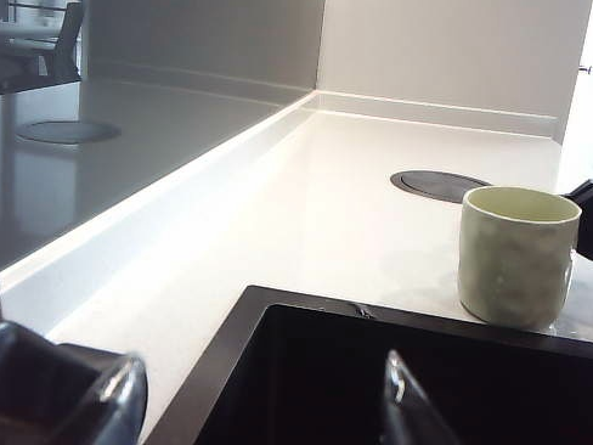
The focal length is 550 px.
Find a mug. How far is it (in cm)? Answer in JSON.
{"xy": [518, 231], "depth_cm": 41.9}
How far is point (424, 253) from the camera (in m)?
0.57
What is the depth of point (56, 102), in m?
0.39
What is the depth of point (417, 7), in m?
1.31
